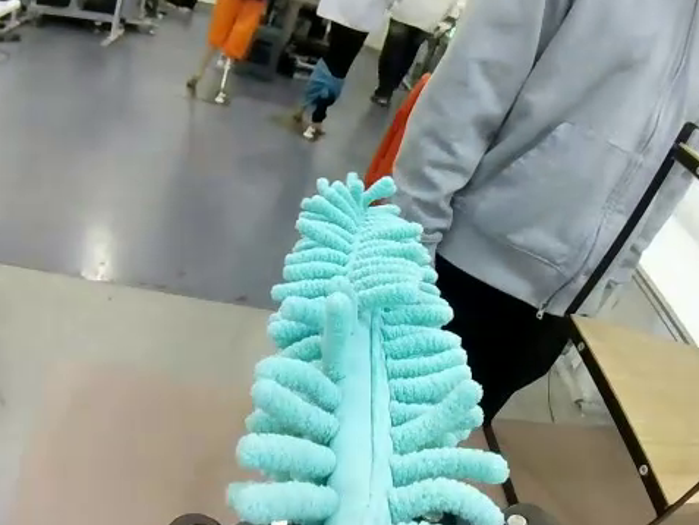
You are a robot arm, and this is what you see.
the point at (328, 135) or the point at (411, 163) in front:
the point at (411, 163)
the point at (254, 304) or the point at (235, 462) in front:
the point at (235, 462)
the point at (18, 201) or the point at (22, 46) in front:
the point at (18, 201)
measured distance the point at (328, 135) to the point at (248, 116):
0.57 metres
